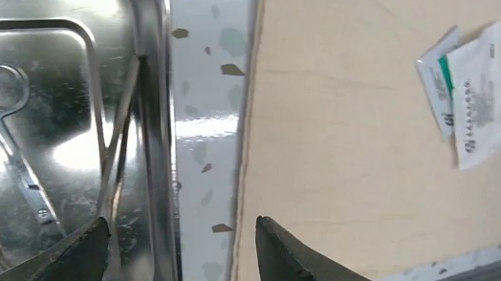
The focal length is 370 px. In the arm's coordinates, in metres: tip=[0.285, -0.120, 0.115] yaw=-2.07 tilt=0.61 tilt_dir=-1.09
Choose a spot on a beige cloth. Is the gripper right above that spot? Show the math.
Beige cloth: at (348, 163)
Going straight down, the gripper lands at: (130, 148)
Gap right in the image ≈ 0.180 m
Gap up in the image ≈ -0.033 m
Image right, in the arm's axes = (cos(yaw), sin(yaw)) = (cos(-2.07), sin(-2.07)) = (-0.479, -0.878)
Image up, in the arm's axes = (-sin(yaw), cos(yaw)) = (0.878, -0.479)
Move = gap right × image right + gap up × image up = 0.180 × (-0.479, -0.878) + (-0.033) × (0.878, -0.479) = (-0.115, -0.142) m
New position = tip + move = (0.285, -0.120) + (-0.115, -0.142) = (0.170, -0.262) m
Length of the move = √((-0.115)² + (-0.142)²) = 0.183 m
Lined up (within 0.02 m)? 0.183 ≥ 0.02, so no
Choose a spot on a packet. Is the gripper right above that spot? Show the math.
Packet: at (474, 65)
Going straight down, the gripper lands at: (130, 148)
Gap right in the image ≈ 0.293 m
Gap up in the image ≈ 0.045 m
Image right, in the arm's axes = (cos(yaw), sin(yaw)) = (cos(-2.07), sin(-2.07)) = (-0.479, -0.878)
Image up, in the arm's axes = (-sin(yaw), cos(yaw)) = (0.878, -0.479)
Move = gap right × image right + gap up × image up = 0.293 × (-0.479, -0.878) + 0.045 × (0.878, -0.479) = (-0.101, -0.279) m
New position = tip + move = (0.285, -0.120) + (-0.101, -0.279) = (0.184, -0.399) m
Length of the move = √((-0.101)² + (-0.279)²) = 0.297 m
Lined up (within 0.02 m)? 0.297 ≥ 0.02, so no
